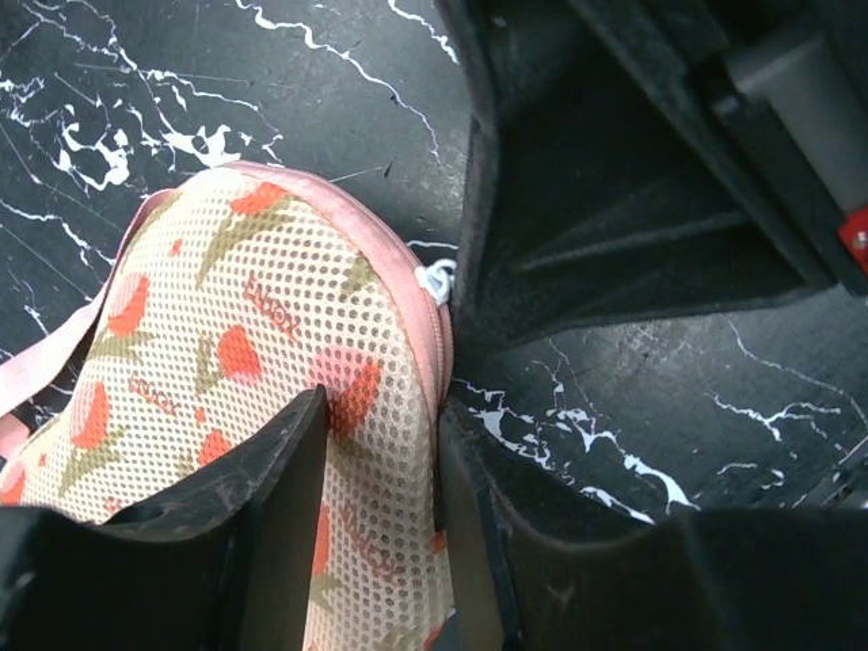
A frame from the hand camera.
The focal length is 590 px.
(1) Is the bag at pixel (271,297) aligned with the gripper's forward direction to within 5 cm? Answer yes or no.
Solution: yes
(2) Where the pink loop strap at pixel (27,372) is the reference, is the bag at pixel (271,297) right or left of it in the photo?
Solution: right
(3) The bag at pixel (271,297) is the target. Does the pink loop strap at pixel (27,372) need to go farther from the camera or closer to it to reach it? Answer with one word.
Solution: closer
